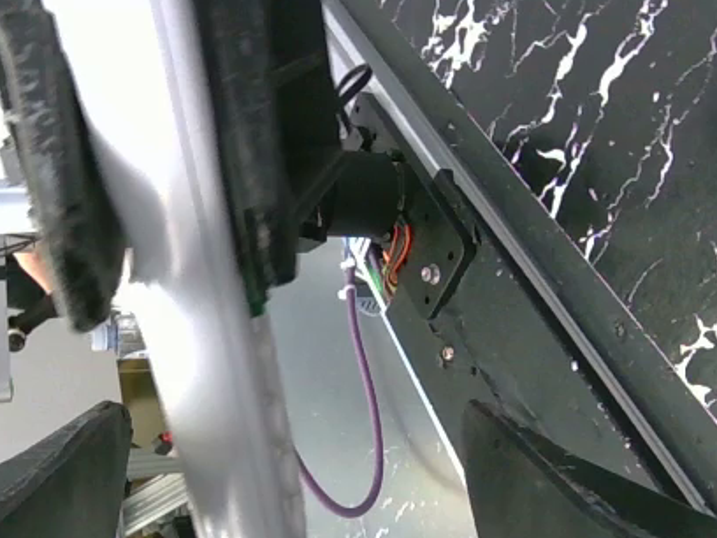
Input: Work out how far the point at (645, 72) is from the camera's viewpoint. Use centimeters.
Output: 33.9 cm.
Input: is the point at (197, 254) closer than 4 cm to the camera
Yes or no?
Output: No.
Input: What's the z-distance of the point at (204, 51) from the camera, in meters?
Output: 0.096 m.
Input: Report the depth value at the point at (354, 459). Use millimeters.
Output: 589 mm.
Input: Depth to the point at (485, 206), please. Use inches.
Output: 17.6 in.
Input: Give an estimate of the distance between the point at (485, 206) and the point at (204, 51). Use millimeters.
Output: 364 mm.
